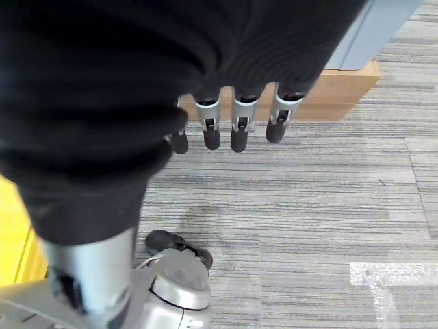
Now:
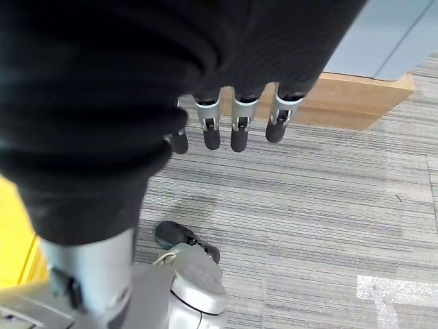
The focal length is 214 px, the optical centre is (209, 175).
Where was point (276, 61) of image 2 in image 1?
on the gripper
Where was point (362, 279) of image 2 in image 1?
[354, 266]
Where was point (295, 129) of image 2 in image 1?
hidden
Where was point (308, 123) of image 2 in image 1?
hidden
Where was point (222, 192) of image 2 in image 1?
[209, 195]
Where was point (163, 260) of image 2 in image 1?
[147, 264]
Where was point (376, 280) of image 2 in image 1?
[369, 265]
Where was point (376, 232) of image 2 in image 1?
[363, 217]
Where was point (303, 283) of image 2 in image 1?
[297, 276]
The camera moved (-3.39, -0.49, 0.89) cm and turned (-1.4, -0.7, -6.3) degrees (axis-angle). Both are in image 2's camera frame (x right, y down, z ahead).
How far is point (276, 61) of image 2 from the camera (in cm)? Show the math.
Match in image 1: it moves with the camera, so can't triangulate
Depth ~ 8.0 cm
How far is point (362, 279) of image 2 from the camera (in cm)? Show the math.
Match in image 1: (354, 266)
Lens distortion: small
Without the rotation = (354, 266) rotated by (1.4, 0.7, 6.3) degrees = (346, 276)
Shift in x = 346 - 362 = -16 px
Pixels from centre = 346 - 209 = 137 px
Depth = (focal length * move right - pixels from centre * move ahead) / shift = (214 * (-3.39) - 137 * 0.89) / (-16) = (-725.46 - 121.93) / (-16) = -847.39 / (-16) = 53.0 cm
